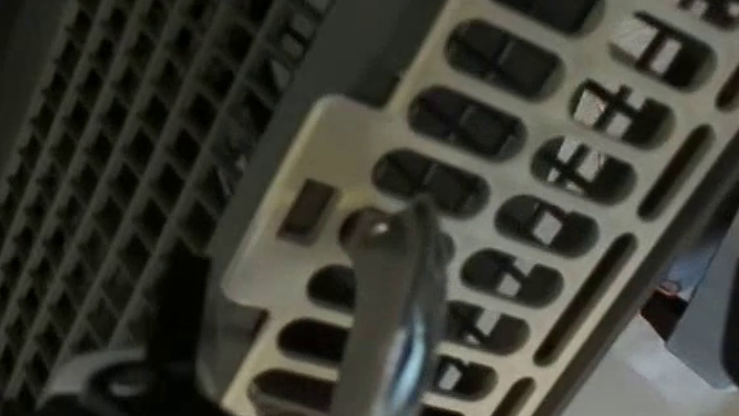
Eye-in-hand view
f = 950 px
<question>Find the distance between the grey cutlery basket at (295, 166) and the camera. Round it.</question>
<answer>approximately 15 cm</answer>
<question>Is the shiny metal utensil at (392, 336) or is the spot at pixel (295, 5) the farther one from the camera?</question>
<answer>the spot at pixel (295, 5)</answer>
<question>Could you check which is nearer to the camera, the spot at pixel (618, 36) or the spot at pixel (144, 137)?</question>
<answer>the spot at pixel (618, 36)</answer>
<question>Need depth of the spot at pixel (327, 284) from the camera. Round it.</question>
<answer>approximately 17 cm</answer>
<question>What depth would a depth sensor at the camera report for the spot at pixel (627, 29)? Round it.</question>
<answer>approximately 16 cm</answer>
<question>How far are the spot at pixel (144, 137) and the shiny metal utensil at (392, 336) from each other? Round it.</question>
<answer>approximately 9 cm</answer>
